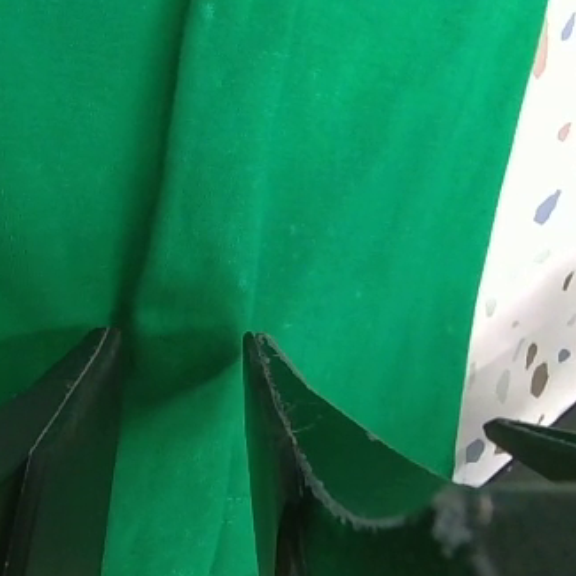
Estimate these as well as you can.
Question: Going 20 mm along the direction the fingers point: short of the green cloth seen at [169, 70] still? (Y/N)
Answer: Y

